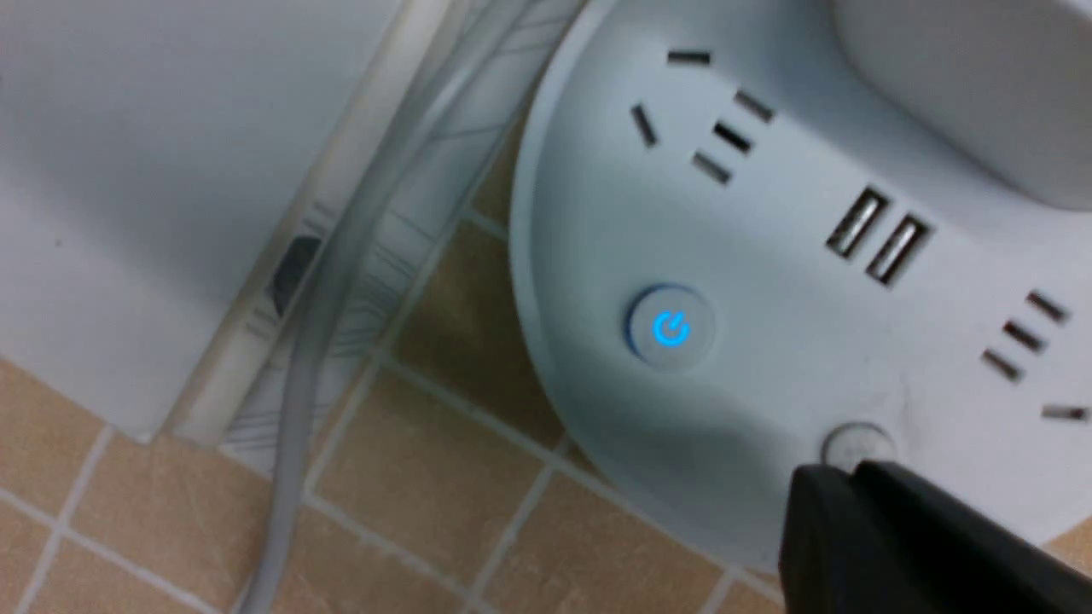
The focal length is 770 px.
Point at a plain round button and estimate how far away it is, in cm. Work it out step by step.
Position in the image: (856, 443)
Edge pixels: (821, 456), (889, 436)
Apparent span = √((889 − 821)² + (456 − 436)²) = 71 px
Real span ≈ 1.3 cm
Distance = focal length × real span / apparent span = 770 × 1.3 / 71 = 14.1 cm
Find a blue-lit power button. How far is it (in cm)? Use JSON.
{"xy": [670, 328], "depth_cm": 14.2}
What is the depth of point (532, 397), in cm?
17.8
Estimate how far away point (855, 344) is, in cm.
14.1
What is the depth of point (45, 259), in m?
0.145
